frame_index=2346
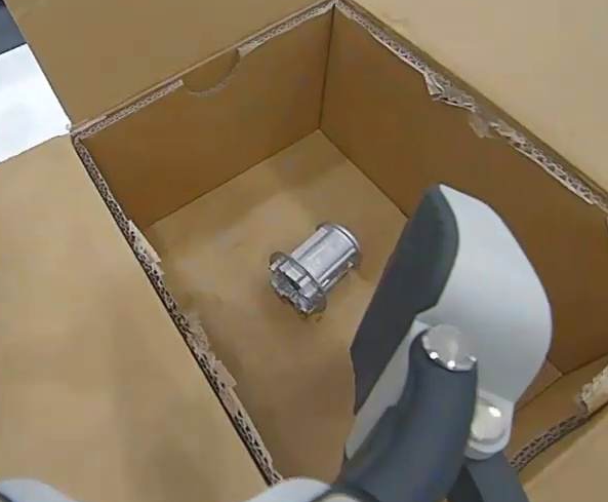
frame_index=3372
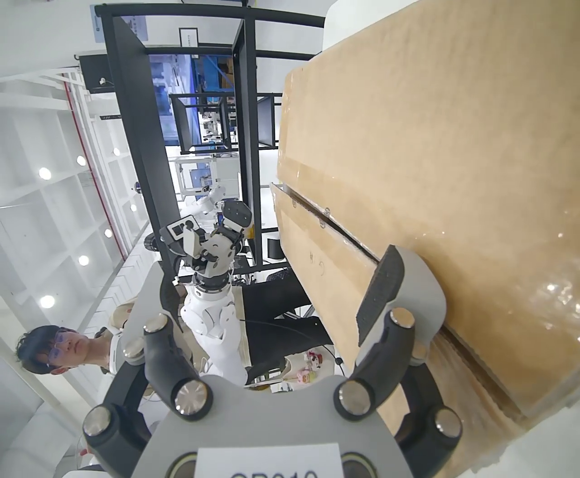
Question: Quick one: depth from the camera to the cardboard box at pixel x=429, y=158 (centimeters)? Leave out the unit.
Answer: 8.6

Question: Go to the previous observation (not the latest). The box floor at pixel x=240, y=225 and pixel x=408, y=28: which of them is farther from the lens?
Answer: box floor at pixel x=240, y=225

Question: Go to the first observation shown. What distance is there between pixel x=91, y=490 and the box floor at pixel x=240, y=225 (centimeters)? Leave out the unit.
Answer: 26.2

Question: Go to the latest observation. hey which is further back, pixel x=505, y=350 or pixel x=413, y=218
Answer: pixel x=413, y=218

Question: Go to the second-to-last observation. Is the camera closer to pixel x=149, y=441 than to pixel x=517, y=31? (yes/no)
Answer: Yes.

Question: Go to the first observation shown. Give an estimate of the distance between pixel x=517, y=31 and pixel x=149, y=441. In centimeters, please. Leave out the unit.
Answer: 32.8

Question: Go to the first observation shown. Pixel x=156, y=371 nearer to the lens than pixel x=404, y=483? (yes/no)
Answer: No.

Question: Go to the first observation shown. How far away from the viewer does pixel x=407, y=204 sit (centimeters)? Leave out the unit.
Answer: 45.6

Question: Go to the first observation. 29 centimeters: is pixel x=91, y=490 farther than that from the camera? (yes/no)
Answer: No.

